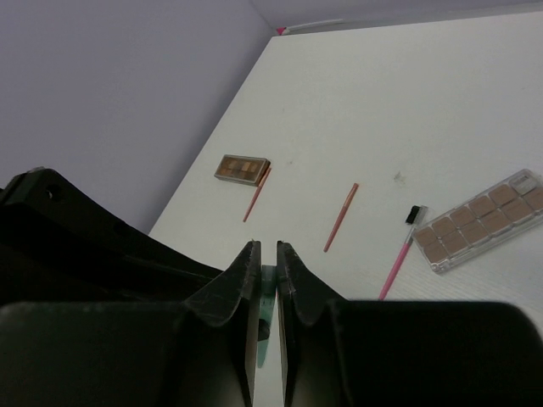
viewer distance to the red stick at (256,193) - 22.8 inches
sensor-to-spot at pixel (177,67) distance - 28.0 inches
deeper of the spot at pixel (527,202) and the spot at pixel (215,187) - the spot at pixel (215,187)
